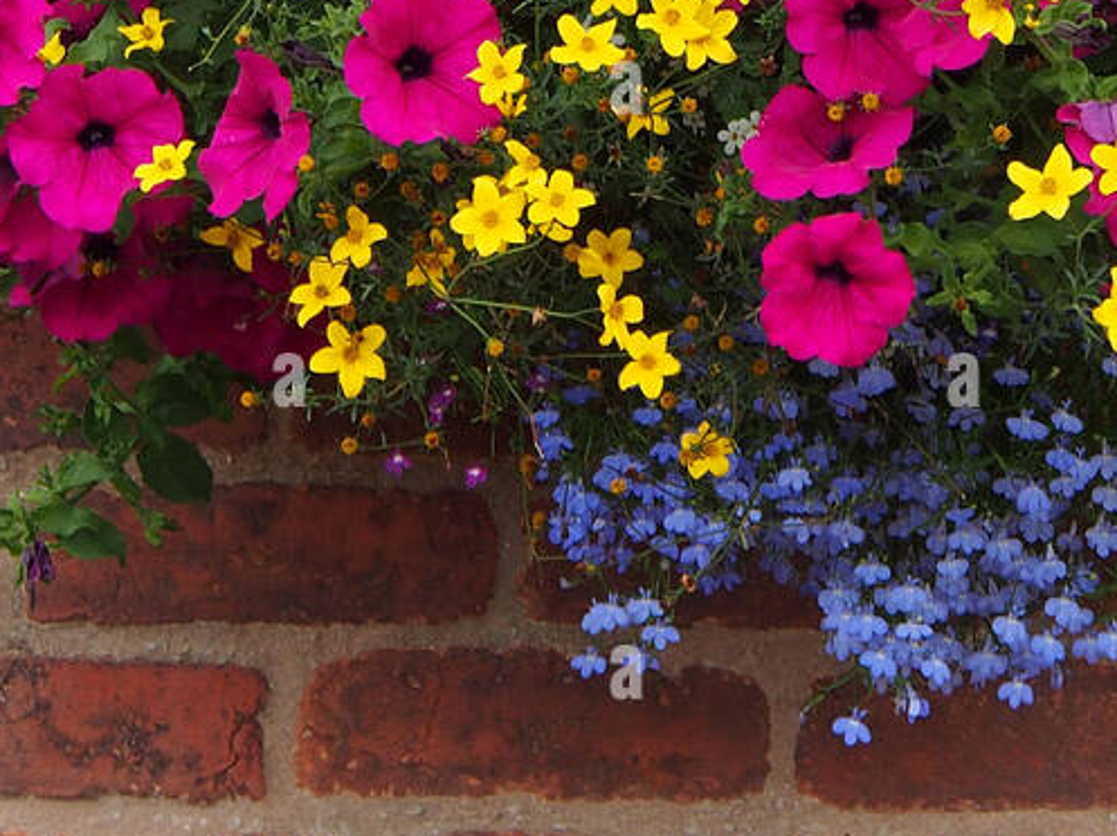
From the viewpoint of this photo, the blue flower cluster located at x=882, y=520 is 156.5cm away.
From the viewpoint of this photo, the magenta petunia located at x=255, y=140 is 144.1cm away.
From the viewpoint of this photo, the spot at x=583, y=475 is 156.4cm away.
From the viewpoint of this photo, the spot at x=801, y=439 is 155.5cm away.
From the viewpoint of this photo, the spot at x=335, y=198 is 149.7cm away.
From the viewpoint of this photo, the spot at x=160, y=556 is 171.3cm away.
